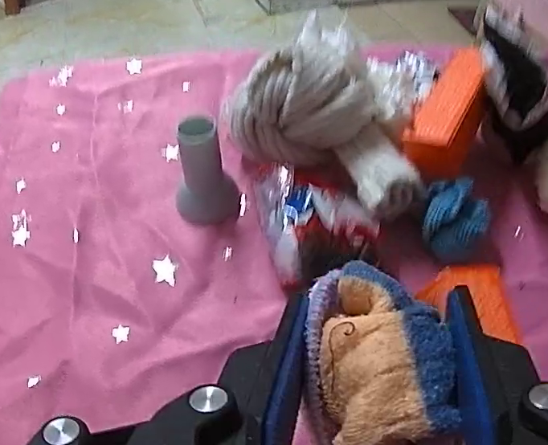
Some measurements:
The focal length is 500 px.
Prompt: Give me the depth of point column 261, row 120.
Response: Looks like 23.0 cm.

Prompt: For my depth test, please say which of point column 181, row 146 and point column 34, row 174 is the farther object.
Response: It's point column 34, row 174.

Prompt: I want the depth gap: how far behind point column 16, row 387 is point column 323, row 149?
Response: 5.7 cm behind.

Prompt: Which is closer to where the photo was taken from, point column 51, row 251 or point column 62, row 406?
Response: Point column 62, row 406 is closer.

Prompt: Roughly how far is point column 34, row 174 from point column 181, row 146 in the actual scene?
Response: About 10.7 cm apart.

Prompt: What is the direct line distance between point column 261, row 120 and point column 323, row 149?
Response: Estimated: 3.4 cm.

